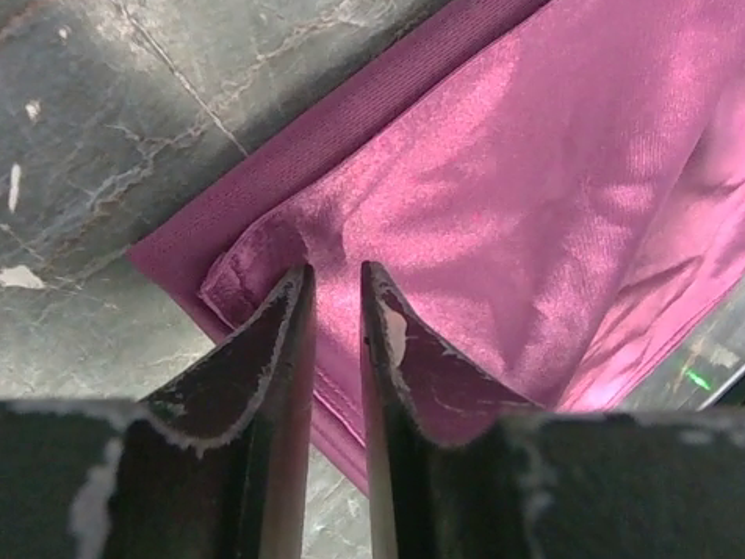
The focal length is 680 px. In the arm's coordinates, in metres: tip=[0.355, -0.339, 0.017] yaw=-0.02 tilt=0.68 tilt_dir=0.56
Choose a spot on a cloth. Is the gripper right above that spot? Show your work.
Cloth: pixel (550, 158)
Going straight down, the gripper lands at: (320, 261)
Error right in the picture ≈ 0.074 m
Error up in the picture ≈ 0.004 m
Picture right, in the arm's axes = (cos(yaw), sin(yaw)) = (cos(-0.02), sin(-0.02)) = (1.000, -0.020)
Picture up, in the arm's axes = (-sin(yaw), cos(yaw)) = (0.020, 1.000)
Move = error right × picture right + error up × picture up = 0.074 × (1.000, -0.020) + 0.004 × (0.020, 1.000) = (0.074, 0.003) m
New position = tip + move = (0.355, -0.339) + (0.074, 0.003) = (0.429, -0.336) m
Distance to move = √(0.074² + 0.003²) = 0.074 m
Lined up (within 0.02 m)? 0.074 ≥ 0.02, so no
